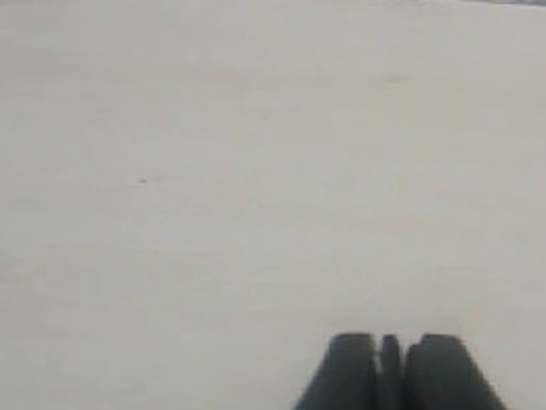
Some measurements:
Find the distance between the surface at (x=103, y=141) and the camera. 520mm.
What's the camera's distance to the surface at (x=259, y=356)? 394mm.
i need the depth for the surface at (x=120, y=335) 407mm.
